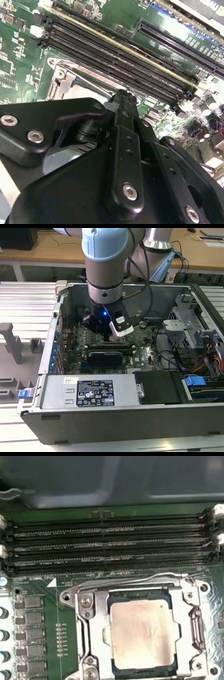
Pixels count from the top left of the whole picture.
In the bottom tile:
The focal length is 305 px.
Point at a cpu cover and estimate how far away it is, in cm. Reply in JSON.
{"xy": [88, 629], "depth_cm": 19.6}
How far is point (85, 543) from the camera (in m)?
0.21
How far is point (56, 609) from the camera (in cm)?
20.1
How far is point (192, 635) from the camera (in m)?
0.20
